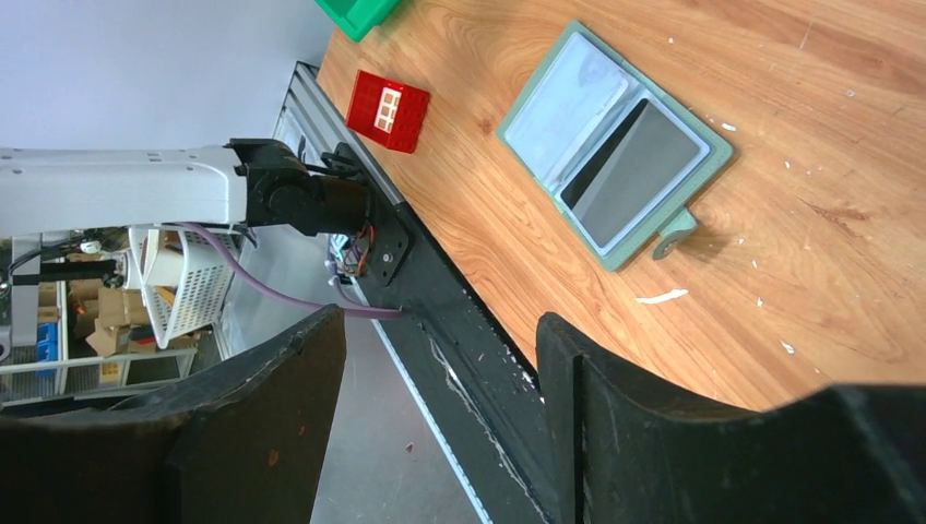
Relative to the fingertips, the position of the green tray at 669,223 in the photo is higher.
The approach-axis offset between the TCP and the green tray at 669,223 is 120 millimeters.
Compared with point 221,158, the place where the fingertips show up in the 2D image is lower.
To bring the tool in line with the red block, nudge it left.
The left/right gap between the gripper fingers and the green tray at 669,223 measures 136 millimeters to the right.
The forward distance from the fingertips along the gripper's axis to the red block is 332 millimeters.
